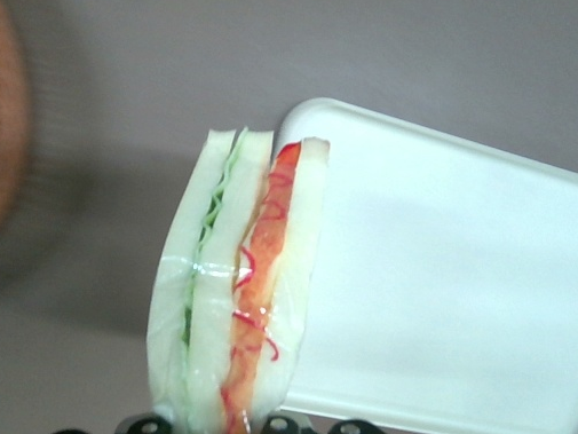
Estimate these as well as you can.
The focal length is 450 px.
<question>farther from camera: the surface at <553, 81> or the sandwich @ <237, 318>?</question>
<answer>The surface at <553, 81></answer>
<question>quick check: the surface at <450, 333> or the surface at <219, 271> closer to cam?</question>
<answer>The surface at <219, 271></answer>
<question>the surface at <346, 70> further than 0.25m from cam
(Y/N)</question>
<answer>Y</answer>
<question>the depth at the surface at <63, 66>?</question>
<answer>About 0.324m</answer>
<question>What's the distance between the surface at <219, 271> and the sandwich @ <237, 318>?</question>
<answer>About 0.014m</answer>
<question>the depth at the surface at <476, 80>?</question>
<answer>About 0.370m</answer>
